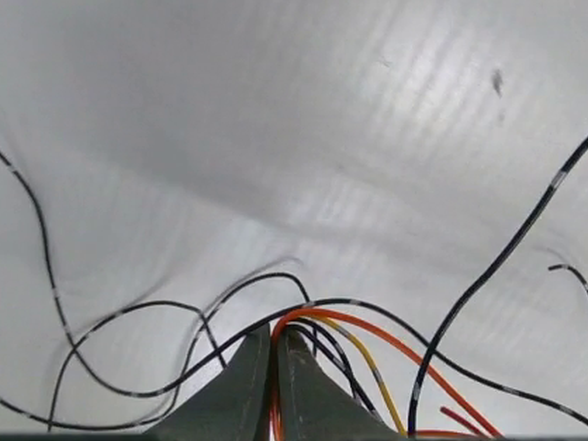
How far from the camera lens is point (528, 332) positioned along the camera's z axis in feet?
0.672

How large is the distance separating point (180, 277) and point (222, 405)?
10.6 cm

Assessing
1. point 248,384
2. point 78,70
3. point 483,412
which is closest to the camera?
point 248,384

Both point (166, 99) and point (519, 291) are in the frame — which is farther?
point (519, 291)

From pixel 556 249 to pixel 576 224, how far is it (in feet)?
0.034

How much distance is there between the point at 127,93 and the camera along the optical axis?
16.0 centimetres

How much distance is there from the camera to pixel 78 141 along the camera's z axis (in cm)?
16.6

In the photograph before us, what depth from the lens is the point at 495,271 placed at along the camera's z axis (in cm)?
19.2

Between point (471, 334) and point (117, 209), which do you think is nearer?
point (117, 209)

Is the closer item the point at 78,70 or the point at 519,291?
the point at 78,70

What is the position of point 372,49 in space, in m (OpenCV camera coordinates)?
(0.021, -0.047, 0.158)

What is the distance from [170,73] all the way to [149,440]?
5.48 inches

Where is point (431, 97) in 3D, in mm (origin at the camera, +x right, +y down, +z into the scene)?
(40, -35, 164)

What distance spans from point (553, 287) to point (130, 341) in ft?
0.508

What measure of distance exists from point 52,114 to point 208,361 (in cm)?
10.2

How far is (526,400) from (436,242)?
0.089m

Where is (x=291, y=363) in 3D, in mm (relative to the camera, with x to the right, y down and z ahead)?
(0, 29, 110)

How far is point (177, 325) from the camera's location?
198 millimetres

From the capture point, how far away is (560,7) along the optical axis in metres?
0.155

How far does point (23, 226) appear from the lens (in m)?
0.178

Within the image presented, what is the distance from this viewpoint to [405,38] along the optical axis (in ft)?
0.515

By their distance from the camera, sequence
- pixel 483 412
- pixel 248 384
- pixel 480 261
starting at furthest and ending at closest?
pixel 483 412
pixel 480 261
pixel 248 384

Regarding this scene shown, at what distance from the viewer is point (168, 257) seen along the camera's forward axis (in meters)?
0.185
